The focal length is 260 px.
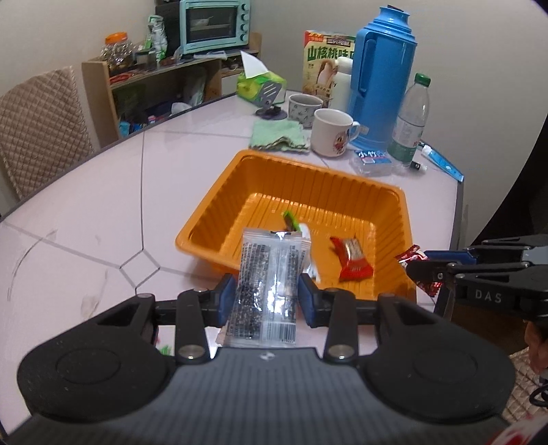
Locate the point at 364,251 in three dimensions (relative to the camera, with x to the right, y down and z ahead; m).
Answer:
(0.145, 0.052, 0.359)

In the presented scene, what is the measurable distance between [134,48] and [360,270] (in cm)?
128.8

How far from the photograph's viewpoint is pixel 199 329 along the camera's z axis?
72 millimetres

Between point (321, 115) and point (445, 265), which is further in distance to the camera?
point (321, 115)

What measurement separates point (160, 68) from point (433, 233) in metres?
1.160

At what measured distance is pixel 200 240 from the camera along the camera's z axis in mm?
298

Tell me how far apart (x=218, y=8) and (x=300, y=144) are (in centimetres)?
106.9

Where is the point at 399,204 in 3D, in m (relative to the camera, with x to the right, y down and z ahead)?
(0.196, -0.018, 0.342)

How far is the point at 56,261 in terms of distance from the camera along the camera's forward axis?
0.299 meters

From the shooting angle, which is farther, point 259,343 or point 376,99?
point 376,99

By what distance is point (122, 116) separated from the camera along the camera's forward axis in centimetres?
112.6

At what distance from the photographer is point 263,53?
127.4 cm

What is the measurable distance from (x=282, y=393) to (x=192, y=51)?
4.409 ft

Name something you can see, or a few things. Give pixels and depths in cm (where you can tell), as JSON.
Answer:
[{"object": "water bottle", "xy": [411, 118]}, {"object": "green cloth", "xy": [277, 135], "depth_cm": 53.5}, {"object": "white mug", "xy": [334, 137], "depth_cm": 48.5}, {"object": "tissue pack", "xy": [260, 86], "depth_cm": 65.6}, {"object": "orange tray", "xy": [212, 218], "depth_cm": 32.5}, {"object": "blue thermos", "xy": [382, 75], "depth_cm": 44.6}]

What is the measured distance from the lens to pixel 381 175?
50.1 cm

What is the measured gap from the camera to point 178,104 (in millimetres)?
1166

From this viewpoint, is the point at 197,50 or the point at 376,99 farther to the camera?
the point at 197,50

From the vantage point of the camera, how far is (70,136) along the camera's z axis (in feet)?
2.718
